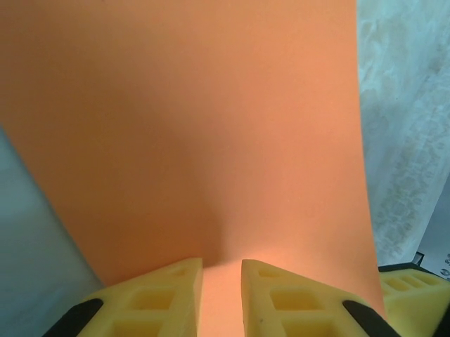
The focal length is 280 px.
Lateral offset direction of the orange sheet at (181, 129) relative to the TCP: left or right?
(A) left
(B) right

A

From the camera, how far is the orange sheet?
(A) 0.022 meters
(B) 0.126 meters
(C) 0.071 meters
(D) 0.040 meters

C

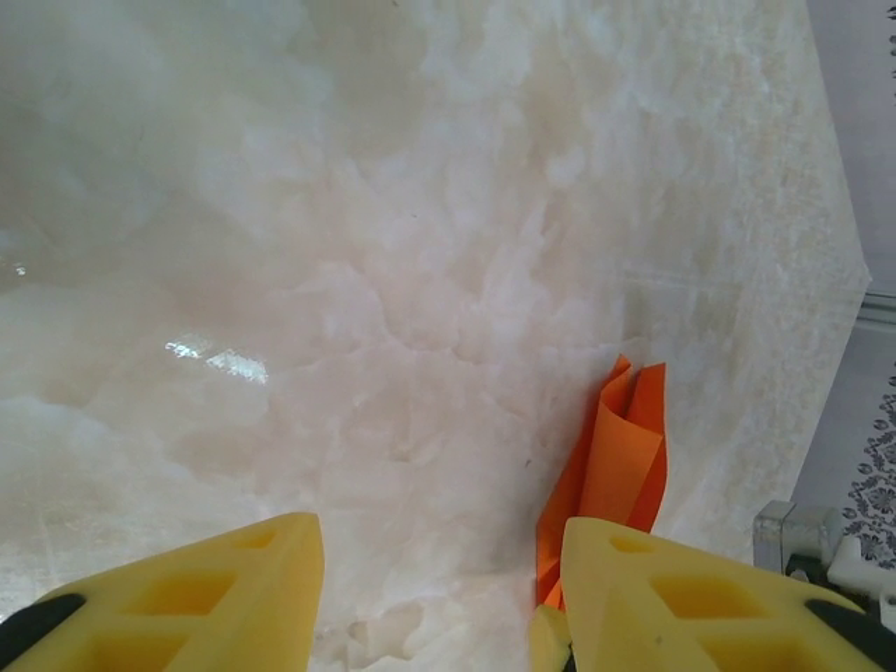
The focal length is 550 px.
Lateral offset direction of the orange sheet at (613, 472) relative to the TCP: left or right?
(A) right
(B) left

A

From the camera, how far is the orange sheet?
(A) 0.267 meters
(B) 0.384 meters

A

